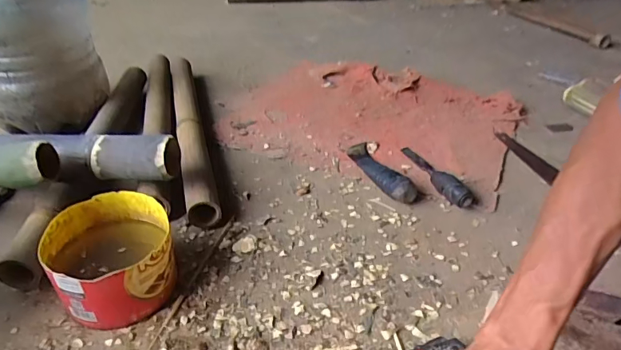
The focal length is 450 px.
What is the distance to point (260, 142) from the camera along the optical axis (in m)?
0.902

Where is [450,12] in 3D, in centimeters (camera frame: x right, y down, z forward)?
(48.0, -55.6, 154.1)

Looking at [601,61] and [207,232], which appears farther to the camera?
[601,61]

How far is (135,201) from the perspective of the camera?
2.029 ft

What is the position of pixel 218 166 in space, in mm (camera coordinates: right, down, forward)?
(-164, -15, 800)

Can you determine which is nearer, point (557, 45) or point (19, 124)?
point (19, 124)

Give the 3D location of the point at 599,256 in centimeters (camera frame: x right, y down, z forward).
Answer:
(21.2, 5.9, 33.0)

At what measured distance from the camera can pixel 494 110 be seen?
974 millimetres

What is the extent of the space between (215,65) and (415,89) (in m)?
0.574

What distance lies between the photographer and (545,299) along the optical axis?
1.091 ft

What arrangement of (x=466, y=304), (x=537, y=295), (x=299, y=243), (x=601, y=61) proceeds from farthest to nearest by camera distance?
(x=601, y=61), (x=299, y=243), (x=466, y=304), (x=537, y=295)

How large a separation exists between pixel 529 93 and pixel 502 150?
27.2 centimetres

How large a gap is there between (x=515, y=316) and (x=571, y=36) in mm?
1255

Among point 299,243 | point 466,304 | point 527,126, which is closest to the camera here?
point 466,304

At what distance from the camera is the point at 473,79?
113.5 centimetres

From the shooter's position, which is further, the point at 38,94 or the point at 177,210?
the point at 38,94

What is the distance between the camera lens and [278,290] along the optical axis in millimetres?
604

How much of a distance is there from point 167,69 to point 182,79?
0.308 ft

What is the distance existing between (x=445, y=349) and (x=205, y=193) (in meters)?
0.397

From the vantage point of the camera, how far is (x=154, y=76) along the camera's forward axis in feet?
3.605

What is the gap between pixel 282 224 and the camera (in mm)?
707

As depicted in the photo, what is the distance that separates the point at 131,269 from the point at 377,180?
42.1cm

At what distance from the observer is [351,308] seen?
0.581 m
